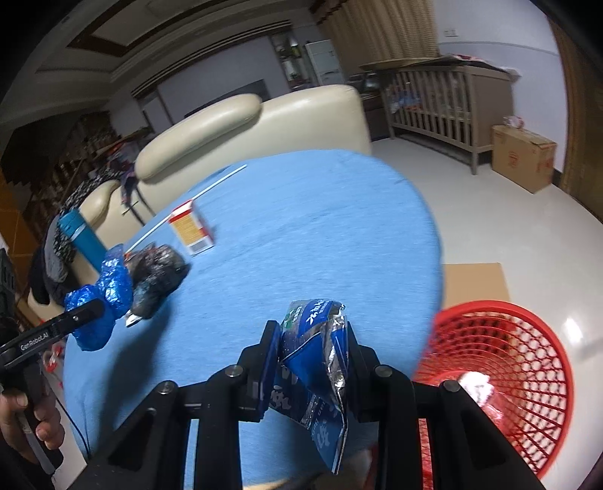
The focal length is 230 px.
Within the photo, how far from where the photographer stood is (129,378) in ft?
0.701

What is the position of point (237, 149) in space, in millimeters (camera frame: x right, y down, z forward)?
(-231, -394, 696)

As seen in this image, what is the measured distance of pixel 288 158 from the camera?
0.593m

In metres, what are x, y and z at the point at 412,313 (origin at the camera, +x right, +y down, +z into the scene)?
(0.091, 0.042, 0.179)

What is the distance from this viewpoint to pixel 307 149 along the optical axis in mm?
744

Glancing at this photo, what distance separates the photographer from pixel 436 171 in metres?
1.469

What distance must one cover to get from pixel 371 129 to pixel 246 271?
2539mm

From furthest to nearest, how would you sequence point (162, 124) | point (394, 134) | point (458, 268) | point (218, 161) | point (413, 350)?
1. point (162, 124)
2. point (394, 134)
3. point (218, 161)
4. point (458, 268)
5. point (413, 350)

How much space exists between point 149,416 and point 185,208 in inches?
13.24

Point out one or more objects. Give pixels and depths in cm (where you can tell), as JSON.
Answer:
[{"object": "basket", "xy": [527, 339]}, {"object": "wrapper", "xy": [314, 371], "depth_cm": 9.0}]

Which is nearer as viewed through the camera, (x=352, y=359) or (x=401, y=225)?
(x=352, y=359)

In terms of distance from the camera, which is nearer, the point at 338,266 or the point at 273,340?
the point at 273,340

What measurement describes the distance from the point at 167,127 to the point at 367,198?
4.977 m

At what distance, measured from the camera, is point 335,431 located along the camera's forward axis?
0.076 m

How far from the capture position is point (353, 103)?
2.188 ft

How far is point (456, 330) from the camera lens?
8.61 inches

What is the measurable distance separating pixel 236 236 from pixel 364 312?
0.822ft

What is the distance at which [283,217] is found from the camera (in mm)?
357
